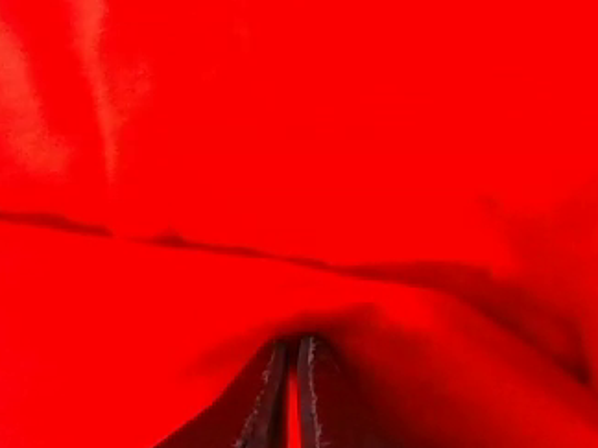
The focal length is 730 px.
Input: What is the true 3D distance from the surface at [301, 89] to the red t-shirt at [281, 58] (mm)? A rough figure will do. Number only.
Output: 6
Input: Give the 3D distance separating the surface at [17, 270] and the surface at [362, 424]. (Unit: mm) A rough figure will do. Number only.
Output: 108
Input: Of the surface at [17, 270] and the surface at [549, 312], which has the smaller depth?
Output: surface at [549, 312]
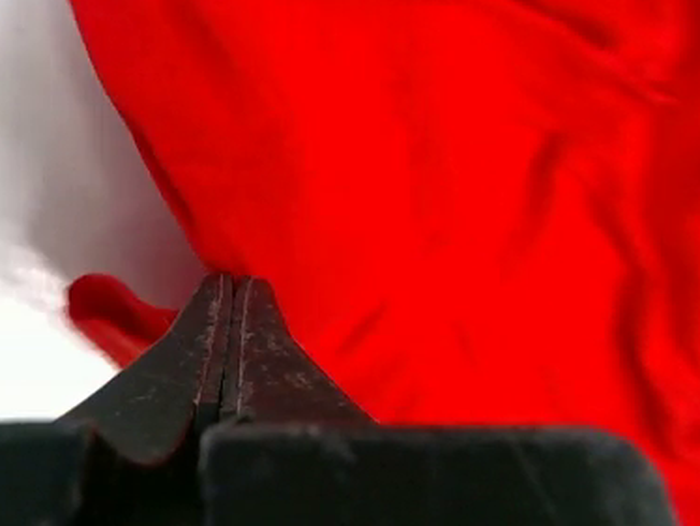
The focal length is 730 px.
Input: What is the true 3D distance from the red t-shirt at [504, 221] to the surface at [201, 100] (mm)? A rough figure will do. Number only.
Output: 132
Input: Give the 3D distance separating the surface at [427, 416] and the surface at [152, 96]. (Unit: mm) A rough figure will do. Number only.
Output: 167
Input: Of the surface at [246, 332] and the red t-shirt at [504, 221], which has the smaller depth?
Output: surface at [246, 332]
